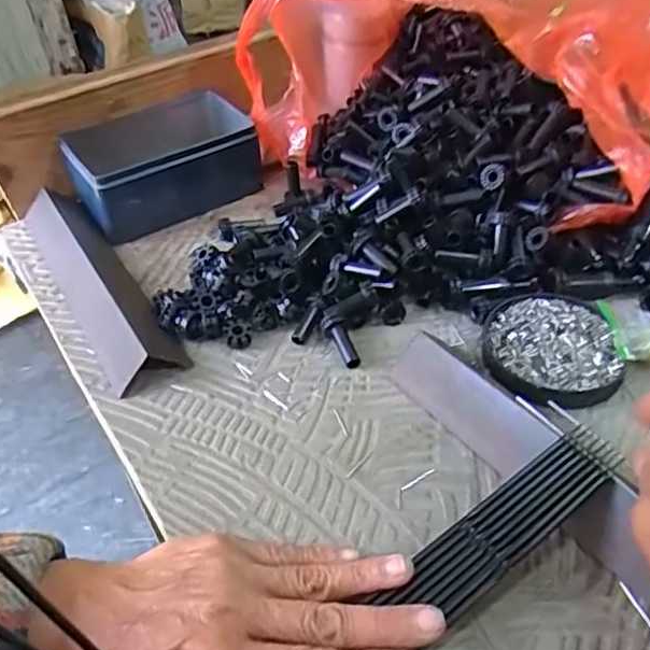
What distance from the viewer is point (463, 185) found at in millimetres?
469

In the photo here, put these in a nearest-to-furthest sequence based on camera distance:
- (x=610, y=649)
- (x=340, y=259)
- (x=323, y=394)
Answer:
(x=610, y=649) → (x=323, y=394) → (x=340, y=259)

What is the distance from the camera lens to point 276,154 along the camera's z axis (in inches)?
22.69

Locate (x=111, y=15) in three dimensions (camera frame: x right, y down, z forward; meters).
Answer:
(-0.685, -0.993, 2.037)

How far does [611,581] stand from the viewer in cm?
30.1

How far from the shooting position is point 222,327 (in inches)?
16.74

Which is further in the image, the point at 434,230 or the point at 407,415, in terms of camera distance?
the point at 434,230

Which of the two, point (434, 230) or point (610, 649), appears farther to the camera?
point (434, 230)

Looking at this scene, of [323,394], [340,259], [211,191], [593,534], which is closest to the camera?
[593,534]

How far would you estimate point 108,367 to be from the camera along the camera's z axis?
0.412 m

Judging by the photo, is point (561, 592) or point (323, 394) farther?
point (323, 394)

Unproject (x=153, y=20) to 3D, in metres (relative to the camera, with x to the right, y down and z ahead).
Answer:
(-0.637, -1.128, 2.358)

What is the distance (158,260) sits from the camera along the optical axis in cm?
49.8

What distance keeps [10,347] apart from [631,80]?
5.440 feet

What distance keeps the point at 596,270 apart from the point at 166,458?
0.310 m

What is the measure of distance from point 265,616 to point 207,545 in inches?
1.75

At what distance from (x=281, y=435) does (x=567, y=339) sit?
7.46 inches

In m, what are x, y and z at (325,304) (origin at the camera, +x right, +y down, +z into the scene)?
(0.000, -0.014, 0.430)

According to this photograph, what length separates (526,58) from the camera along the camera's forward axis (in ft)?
1.521

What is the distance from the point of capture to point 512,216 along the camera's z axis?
1.489 feet

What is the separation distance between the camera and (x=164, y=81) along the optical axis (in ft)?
1.853

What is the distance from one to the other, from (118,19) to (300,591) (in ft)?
6.708

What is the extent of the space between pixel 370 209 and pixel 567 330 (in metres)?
0.164
